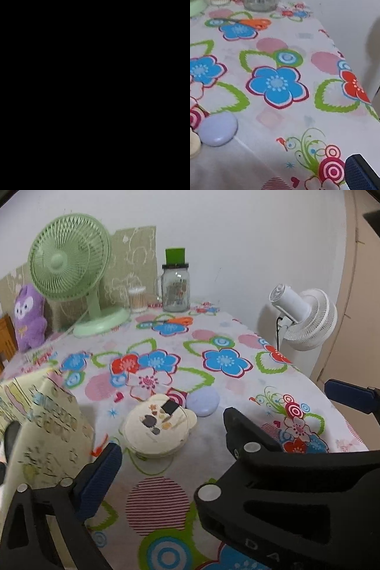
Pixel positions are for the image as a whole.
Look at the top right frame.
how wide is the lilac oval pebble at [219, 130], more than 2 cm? Yes.
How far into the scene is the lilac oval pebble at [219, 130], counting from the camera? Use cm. It's 20.7 cm away.
